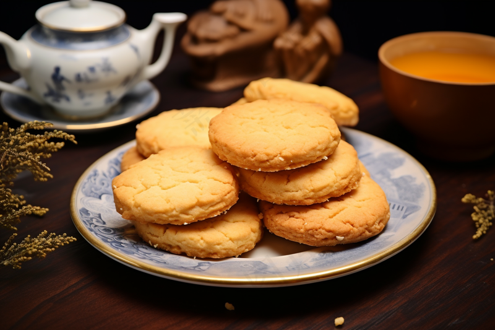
Measure longest side of the cookie at pixel (274,134).
A: 12.3 cm B: 37.3 cm C: 21.4 cm D: 7.0 cm
D: 7.0 cm
Check the length of the blue and white plate at pixel (271,247).
A: 18.5 cm B: 11.7 cm
A: 18.5 cm
